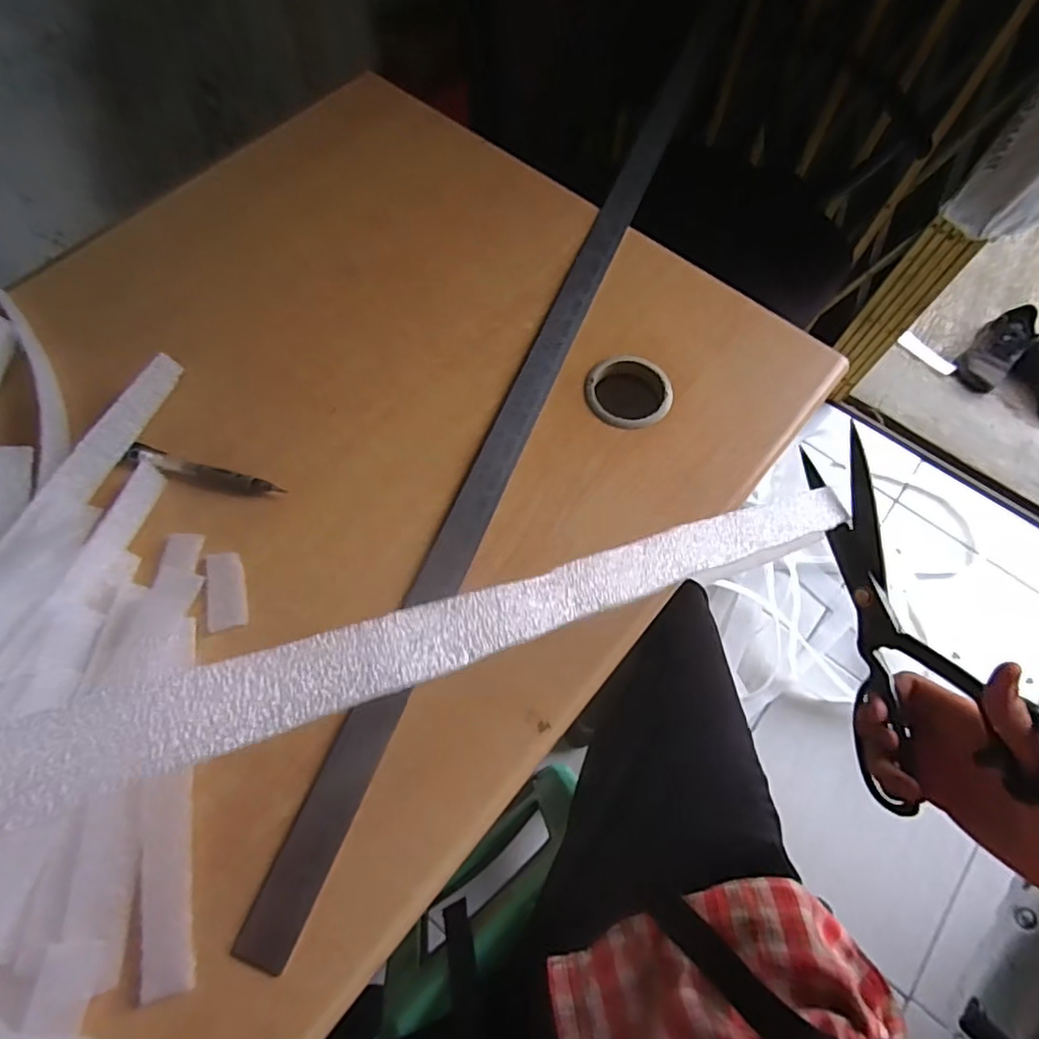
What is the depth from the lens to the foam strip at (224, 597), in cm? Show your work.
Opposite edges: (222, 552), (228, 630)
True size parallel to the image plane ≈ 5.2 cm
Size in pixels = √((228 - 222)² + (630 - 552)²) = 78 px
Focal length ≈ 590 px
Distance from the camera = focal length × true size / size in pixels = 590 × 5.2 / 78 = 39.3 cm
